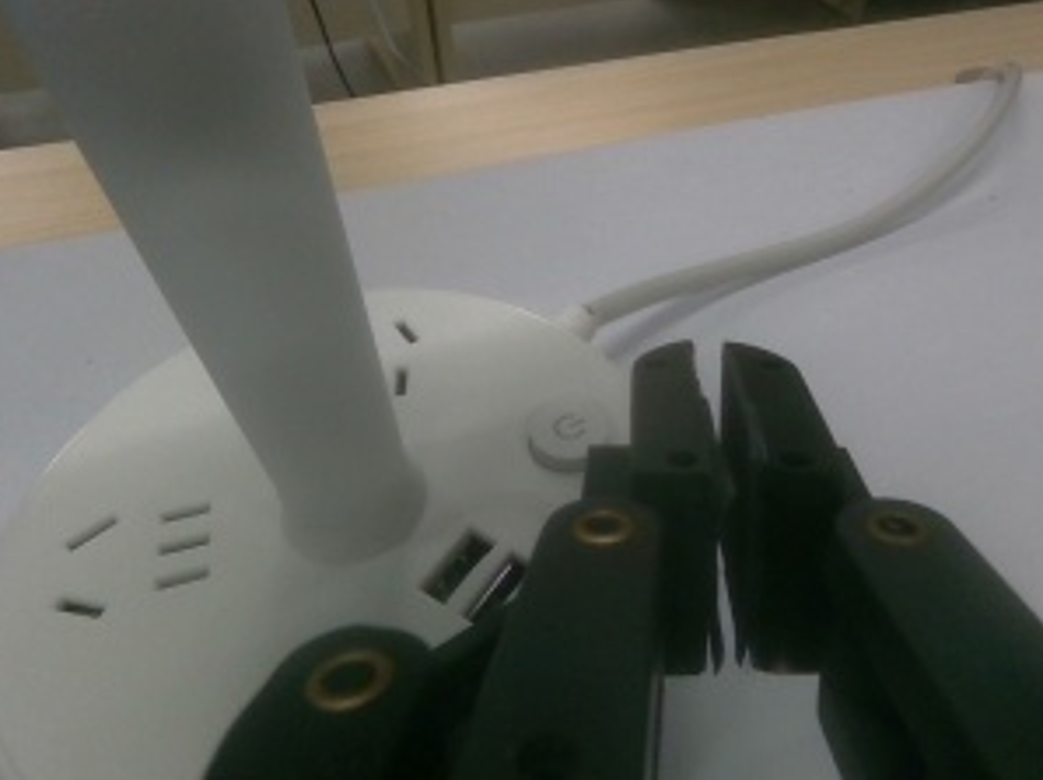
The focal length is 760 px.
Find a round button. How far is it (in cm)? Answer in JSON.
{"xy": [568, 424], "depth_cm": 14.3}
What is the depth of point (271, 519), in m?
0.128
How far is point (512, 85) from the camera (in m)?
0.336
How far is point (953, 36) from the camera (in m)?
0.390
